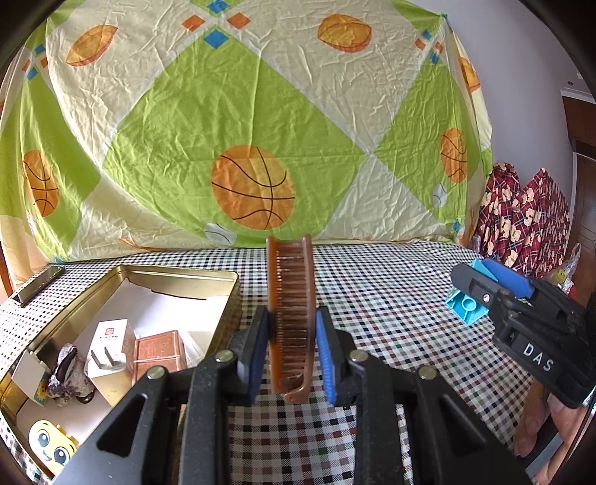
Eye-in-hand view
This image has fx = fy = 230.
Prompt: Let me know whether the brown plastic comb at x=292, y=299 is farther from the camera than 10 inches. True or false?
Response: false

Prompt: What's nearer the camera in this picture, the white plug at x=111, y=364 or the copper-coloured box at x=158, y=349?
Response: white plug

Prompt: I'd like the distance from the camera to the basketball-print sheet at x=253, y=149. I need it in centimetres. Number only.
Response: 36.6

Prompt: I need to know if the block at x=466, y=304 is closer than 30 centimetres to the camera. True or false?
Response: true

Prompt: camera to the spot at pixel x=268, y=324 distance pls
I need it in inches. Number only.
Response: 4.4

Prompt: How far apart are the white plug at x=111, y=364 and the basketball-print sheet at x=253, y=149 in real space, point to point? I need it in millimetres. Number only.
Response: 372

